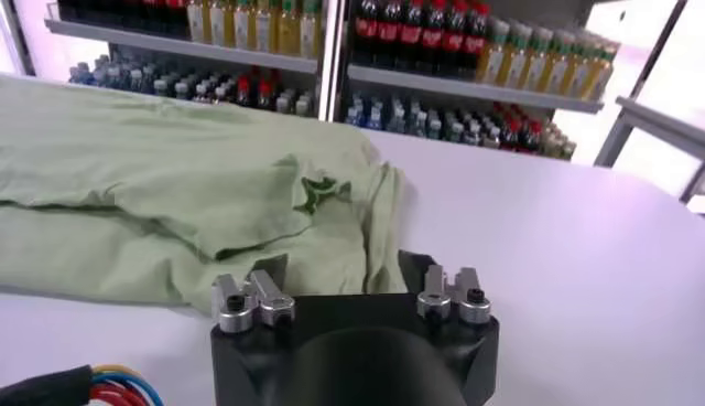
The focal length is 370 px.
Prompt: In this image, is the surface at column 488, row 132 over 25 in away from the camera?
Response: yes

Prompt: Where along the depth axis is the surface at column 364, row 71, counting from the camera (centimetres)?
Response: Estimated at 118.0 cm.

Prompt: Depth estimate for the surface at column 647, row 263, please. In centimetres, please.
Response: 31.6 cm, roughly.

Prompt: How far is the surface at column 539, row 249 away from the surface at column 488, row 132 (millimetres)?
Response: approx 1103 mm

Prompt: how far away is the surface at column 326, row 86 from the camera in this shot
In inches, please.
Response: The surface at column 326, row 86 sits about 45.1 in away.

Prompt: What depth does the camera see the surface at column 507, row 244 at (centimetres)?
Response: About 30.9 cm from the camera.

